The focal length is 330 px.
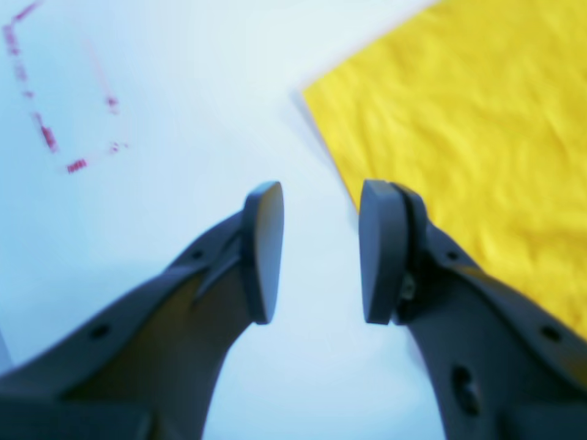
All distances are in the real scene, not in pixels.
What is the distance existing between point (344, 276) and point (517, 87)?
0.573ft

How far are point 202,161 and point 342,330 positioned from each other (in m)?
0.175

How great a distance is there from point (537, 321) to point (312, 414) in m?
0.254

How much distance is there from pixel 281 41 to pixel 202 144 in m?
0.100

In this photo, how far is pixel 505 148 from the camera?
208 mm

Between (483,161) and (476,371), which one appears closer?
(476,371)

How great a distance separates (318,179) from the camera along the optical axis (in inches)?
9.81

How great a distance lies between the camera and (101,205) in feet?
1.047

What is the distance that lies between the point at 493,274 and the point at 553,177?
0.245ft

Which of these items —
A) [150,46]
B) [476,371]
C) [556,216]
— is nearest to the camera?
[476,371]

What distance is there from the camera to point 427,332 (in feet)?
0.279

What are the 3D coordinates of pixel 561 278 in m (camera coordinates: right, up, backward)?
(0.179, -0.040, -0.202)

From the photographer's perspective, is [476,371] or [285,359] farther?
[285,359]

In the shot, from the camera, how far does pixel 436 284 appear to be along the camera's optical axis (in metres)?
0.079

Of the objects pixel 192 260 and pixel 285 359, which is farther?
pixel 285 359

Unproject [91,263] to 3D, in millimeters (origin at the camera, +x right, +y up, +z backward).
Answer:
(-185, -41, -329)

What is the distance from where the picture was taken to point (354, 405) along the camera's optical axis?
0.254 meters

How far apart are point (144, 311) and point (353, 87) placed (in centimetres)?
21.6

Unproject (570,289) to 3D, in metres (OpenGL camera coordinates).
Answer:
(0.185, -0.046, -0.200)

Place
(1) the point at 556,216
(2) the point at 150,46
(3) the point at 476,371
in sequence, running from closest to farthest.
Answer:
(3) the point at 476,371 → (1) the point at 556,216 → (2) the point at 150,46

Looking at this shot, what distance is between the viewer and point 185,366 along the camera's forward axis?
7.4 centimetres

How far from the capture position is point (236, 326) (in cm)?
9.5

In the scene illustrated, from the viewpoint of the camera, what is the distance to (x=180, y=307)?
0.237 feet
